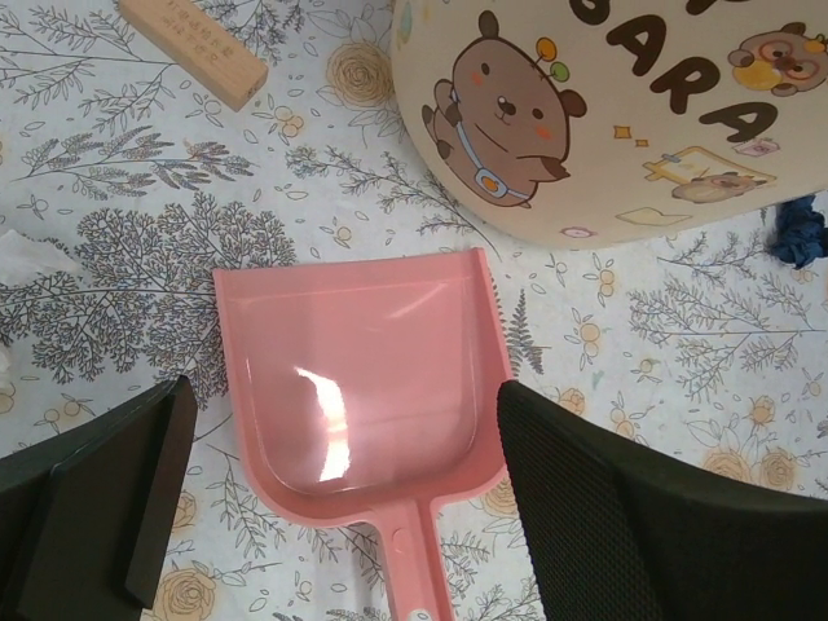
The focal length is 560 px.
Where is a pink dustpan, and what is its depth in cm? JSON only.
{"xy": [369, 375], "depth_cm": 28.9}
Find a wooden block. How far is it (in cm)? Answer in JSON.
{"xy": [192, 49], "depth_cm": 27.6}
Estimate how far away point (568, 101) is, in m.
0.190
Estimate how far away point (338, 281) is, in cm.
29.0
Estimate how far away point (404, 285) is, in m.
0.298
